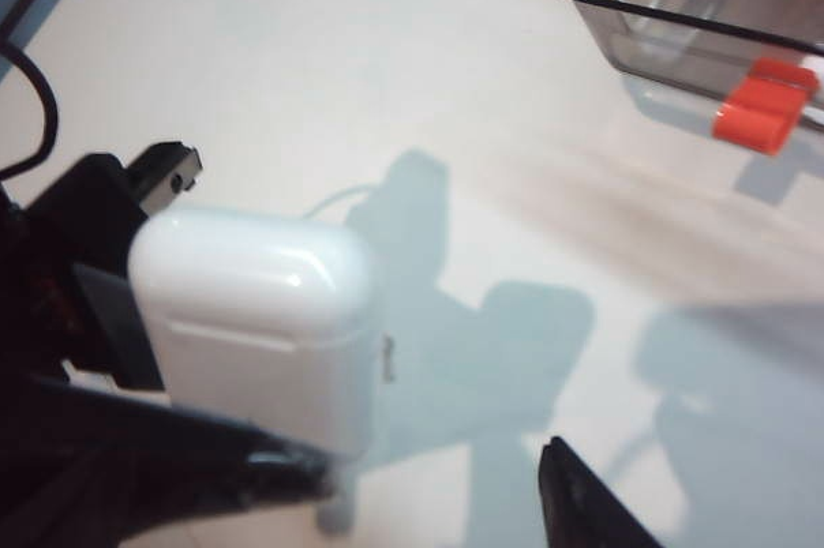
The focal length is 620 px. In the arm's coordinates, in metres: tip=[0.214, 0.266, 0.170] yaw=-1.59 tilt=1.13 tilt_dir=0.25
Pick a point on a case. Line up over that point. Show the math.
Case: at (261, 296)
Going straight down, the gripper lands at: (587, 523)
Gap right in the picture ≈ -0.004 m
Gap up in the picture ≈ 0.022 m
Picture right, in the arm's axes = (cos(yaw), sin(yaw)) = (cos(-1.59), sin(-1.59)) = (-0.019, -1.000)
Picture up, in the arm's axes = (-sin(yaw), cos(yaw)) = (1.000, -0.019)
Move = gap right × picture right + gap up × picture up = -0.004 × (-0.019, -1.000) + 0.022 × (1.000, -0.019) = (0.022, 0.004) m
Goal = tip + move = (0.214, 0.266) + (0.022, 0.004) = (0.236, 0.270) m
Length of the move = √(0.022² + 0.004²) = 0.022 m
Lined up before moving (within 0.02 m)? 0.022 ≥ 0.02, so no
